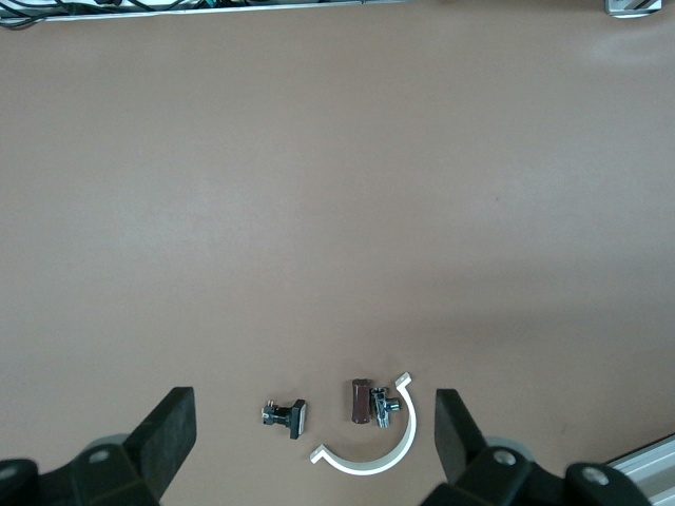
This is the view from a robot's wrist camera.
[INFO] distance from camera to the surface at column 355, row 382: 63.0 cm.
[INFO] distance from camera to the surface at column 542, row 231: 63.6 cm.
[INFO] distance from camera to the surface at column 466, row 363: 64.1 cm.
[INFO] distance from camera to the surface at column 465, row 380: 64.2 cm.
